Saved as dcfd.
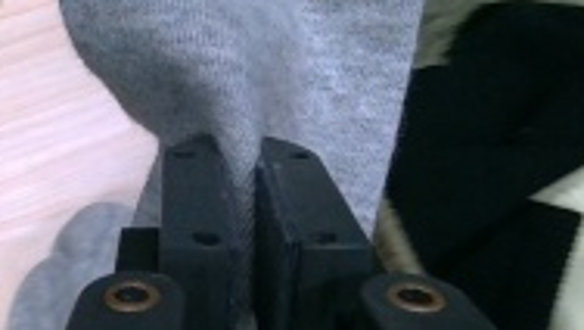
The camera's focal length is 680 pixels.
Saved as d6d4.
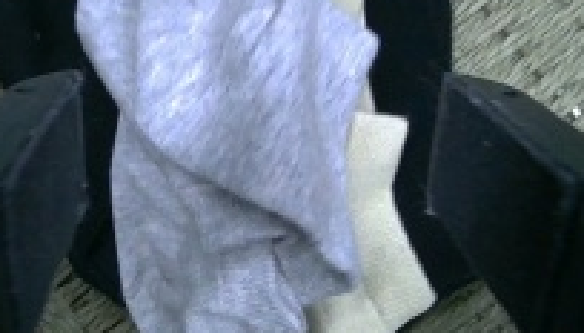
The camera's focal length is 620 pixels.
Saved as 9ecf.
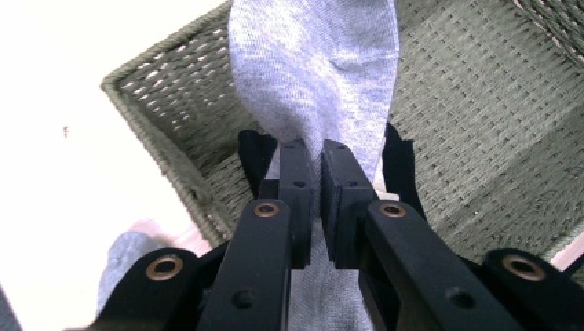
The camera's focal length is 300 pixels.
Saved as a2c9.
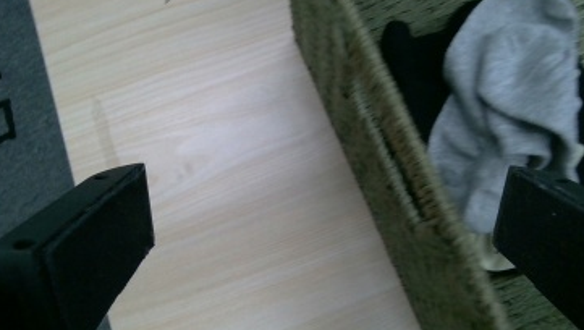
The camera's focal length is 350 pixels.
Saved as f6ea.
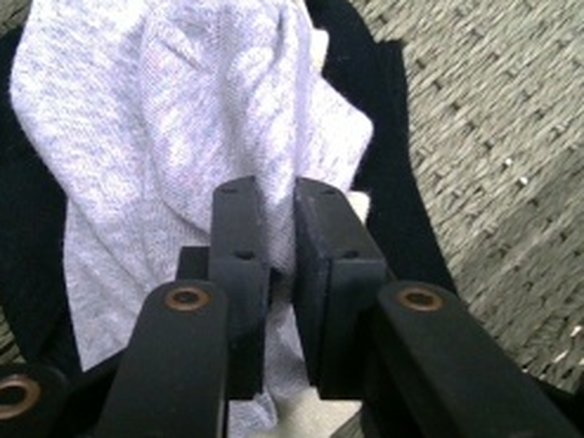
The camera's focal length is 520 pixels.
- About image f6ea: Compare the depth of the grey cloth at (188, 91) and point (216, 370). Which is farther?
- the grey cloth at (188, 91)
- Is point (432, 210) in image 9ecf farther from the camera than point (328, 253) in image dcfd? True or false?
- true
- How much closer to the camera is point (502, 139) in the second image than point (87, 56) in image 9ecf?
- 219mm
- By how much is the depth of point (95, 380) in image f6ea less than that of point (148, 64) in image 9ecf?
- 118mm
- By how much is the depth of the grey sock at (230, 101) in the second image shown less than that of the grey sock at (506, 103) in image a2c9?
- 28mm
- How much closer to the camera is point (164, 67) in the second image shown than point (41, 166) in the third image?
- 127mm
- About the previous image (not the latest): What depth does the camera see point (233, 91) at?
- approx. 272mm
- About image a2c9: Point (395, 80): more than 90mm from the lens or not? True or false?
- true
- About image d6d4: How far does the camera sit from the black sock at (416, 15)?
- approx. 212mm
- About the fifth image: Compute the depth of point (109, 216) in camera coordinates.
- approx. 113mm
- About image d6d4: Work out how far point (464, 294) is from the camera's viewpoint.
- approx. 232mm
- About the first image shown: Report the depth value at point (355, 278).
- approx. 86mm
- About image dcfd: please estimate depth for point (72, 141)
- approx. 307mm
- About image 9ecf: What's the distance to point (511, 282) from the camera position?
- approx. 57mm
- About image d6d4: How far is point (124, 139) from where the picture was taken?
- approx. 180mm
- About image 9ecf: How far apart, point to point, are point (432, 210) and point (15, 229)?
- approx. 383mm
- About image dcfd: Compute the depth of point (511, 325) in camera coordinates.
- approx. 269mm
